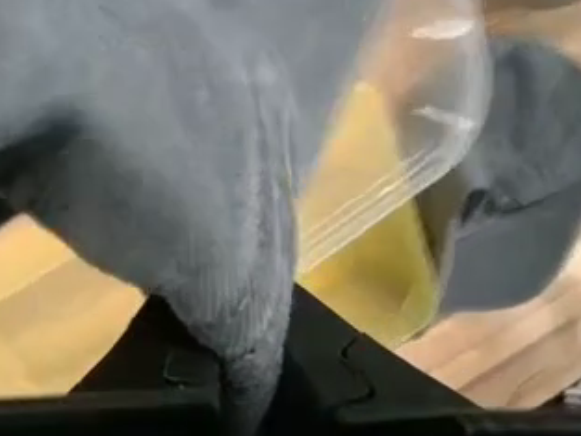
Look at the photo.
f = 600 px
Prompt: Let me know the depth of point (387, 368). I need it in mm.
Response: 70

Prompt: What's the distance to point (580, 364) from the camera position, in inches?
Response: 27.6

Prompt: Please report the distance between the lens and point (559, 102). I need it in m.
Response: 0.471

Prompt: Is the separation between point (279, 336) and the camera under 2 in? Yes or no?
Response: No.

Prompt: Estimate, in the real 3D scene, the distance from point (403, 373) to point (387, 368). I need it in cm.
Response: 0.2

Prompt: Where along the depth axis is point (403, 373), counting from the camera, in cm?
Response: 7.0

